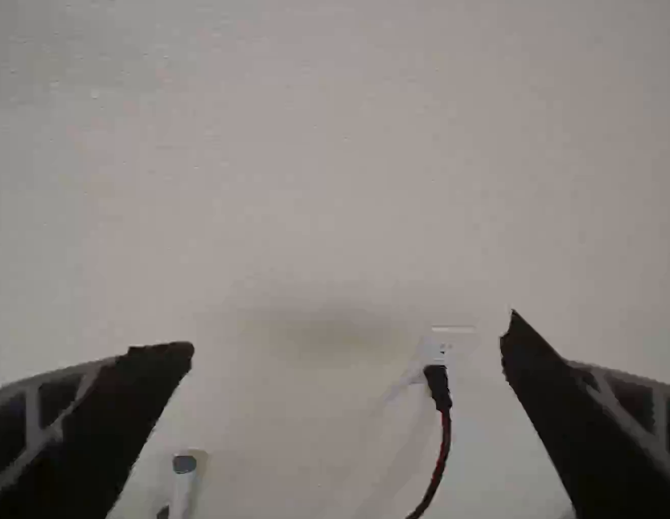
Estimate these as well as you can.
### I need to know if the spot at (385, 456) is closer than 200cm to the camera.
yes

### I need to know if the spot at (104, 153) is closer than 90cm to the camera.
yes

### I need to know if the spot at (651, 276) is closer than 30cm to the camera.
no

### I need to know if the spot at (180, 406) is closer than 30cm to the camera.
no

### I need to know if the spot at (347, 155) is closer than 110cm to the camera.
yes

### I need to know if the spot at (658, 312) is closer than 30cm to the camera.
no

